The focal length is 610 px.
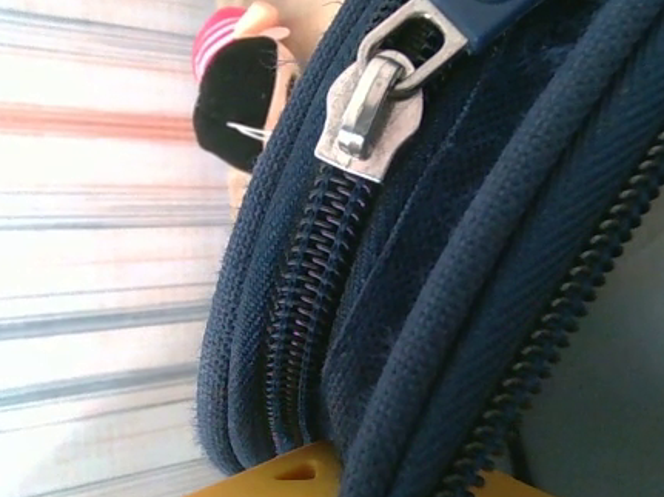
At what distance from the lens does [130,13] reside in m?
0.733

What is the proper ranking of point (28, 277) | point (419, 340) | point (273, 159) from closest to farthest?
point (419, 340), point (273, 159), point (28, 277)

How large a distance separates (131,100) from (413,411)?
2.437 feet

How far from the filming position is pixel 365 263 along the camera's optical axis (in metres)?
0.071

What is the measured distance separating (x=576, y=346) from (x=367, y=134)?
27.1 cm

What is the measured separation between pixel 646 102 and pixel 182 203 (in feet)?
2.393

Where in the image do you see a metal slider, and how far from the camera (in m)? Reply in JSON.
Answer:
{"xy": [373, 106], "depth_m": 0.066}

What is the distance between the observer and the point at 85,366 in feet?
2.246

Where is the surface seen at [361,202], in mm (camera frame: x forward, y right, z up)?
(71, 4, 5)

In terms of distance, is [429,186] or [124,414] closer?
[429,186]

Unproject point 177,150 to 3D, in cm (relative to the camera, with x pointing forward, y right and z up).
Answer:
(75.3, -18.8, 12.1)

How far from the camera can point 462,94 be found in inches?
2.64

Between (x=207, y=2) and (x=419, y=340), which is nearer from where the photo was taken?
(x=419, y=340)

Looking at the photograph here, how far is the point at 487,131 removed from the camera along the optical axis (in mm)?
65

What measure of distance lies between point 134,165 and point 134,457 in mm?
339

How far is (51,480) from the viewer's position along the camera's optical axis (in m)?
0.661

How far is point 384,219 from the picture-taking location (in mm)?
70

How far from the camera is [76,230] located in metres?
0.690
